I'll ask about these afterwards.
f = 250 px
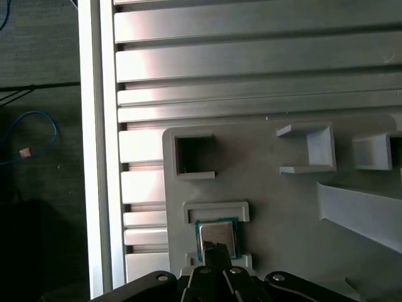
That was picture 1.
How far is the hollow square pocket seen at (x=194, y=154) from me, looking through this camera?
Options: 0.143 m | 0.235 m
0.235 m
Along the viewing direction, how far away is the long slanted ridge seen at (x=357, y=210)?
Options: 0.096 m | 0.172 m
0.172 m
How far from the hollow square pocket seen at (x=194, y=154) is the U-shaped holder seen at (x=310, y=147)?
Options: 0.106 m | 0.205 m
0.106 m
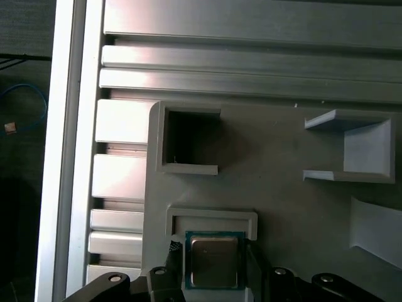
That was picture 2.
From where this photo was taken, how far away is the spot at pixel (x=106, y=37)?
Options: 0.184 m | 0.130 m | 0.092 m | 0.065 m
0.184 m
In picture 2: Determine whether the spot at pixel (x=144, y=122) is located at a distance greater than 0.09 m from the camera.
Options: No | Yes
Yes
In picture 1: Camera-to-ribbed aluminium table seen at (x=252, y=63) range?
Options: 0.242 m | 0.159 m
0.242 m
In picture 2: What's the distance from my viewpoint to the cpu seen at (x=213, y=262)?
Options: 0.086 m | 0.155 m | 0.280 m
0.155 m
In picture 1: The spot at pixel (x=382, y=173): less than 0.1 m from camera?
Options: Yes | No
No
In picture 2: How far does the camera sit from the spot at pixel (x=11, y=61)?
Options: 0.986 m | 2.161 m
0.986 m
